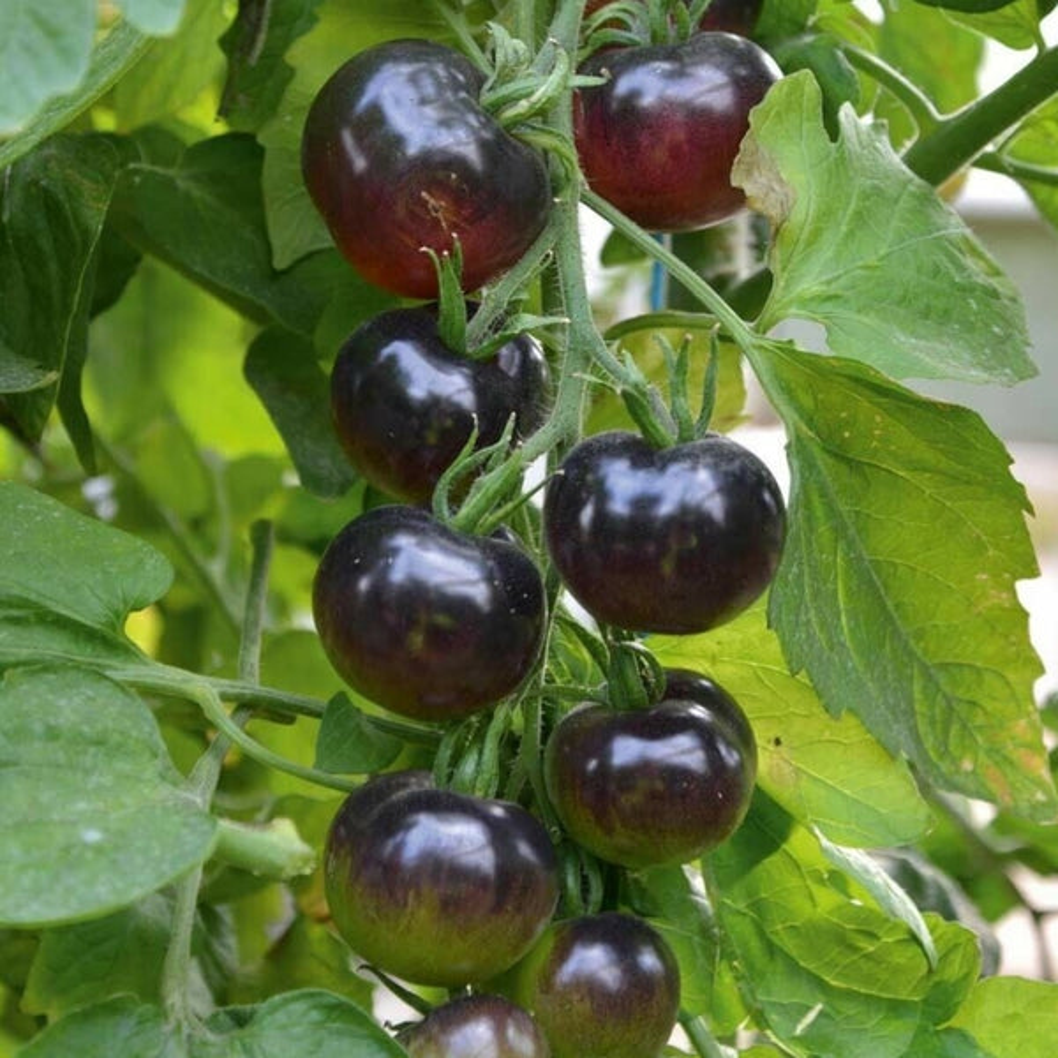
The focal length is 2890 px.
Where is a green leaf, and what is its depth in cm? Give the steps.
Location: (908, 577)
Edges: (827, 358), (997, 803)
Apparent size = sqrt((997 - 827)**2 + (803 - 358)**2) = 476 px
True size ~ 8.6 cm
Depth = focal length * true size / apparent size = 2890 * 8.6 / 476 = 52.2 cm
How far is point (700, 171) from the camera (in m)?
0.53
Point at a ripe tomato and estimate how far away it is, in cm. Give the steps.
Location: (420, 170)
Edges: (339, 69), (503, 270)
Apparent size = sqrt((503 - 339)**2 + (270 - 69)**2) = 259 px
True size ~ 4.4 cm
Depth = focal length * true size / apparent size = 2890 * 4.4 / 259 = 49.1 cm
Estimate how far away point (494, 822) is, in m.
0.48
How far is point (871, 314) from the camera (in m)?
0.53
